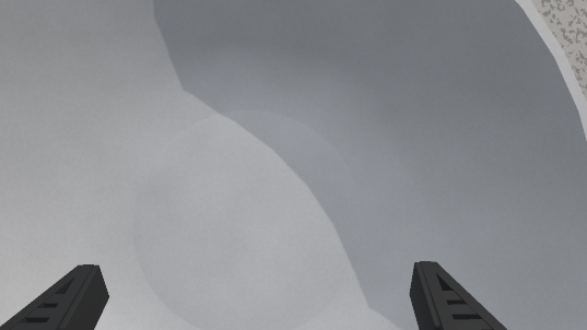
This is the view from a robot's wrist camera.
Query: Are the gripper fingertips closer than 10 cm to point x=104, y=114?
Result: Yes
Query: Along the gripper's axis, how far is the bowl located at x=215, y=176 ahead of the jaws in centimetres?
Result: 4.6 cm
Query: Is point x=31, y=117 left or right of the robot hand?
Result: Left
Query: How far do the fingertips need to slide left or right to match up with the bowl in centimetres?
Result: Left: 1.6 cm
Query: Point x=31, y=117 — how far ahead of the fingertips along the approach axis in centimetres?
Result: 3.5 cm
